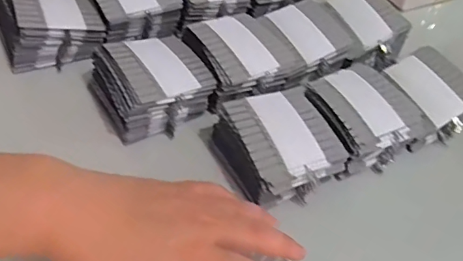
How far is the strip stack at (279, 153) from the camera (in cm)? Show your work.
Opposite edges: (244, 98), (302, 195)
Physical span ≈ 9.8 cm
Span in the image = √((302 - 244)² + (195 - 98)²) = 113 px
Focal length ≈ 470 px
Distance = focal length × physical span / span in the image = 470 × 9.8 / 113 = 40.8 cm
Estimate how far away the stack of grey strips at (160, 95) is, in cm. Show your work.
Opposite edges: (104, 107), (196, 55)
Physical span ≈ 9.8 cm
Span in the image = √((196 - 104)² + (107 - 55)²) = 106 px
Distance = focal length × physical span / span in the image = 470 × 9.8 / 106 = 43.5 cm
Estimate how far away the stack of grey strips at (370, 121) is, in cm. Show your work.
Opposite edges: (341, 69), (382, 171)
Physical span ≈ 10.4 cm
Span in the image = √((382 - 341)² + (171 - 69)²) = 110 px
Distance = focal length × physical span / span in the image = 470 × 10.4 / 110 = 44.4 cm
